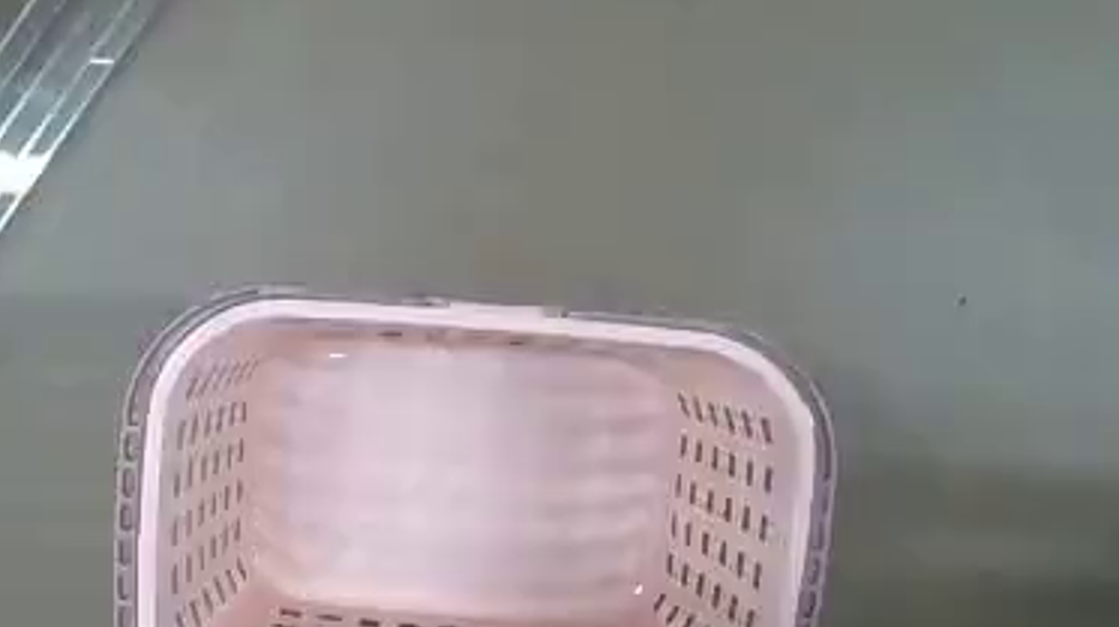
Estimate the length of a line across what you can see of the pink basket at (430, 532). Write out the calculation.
Physical size ≈ 29.7 cm
Opposite edges: (122, 511), (822, 556)
Size in pixels = sqrt((822 - 122)^2 + (556 - 511)^2) = 701 px
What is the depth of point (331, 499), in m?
0.662
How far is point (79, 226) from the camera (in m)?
0.640
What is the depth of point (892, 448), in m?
0.668
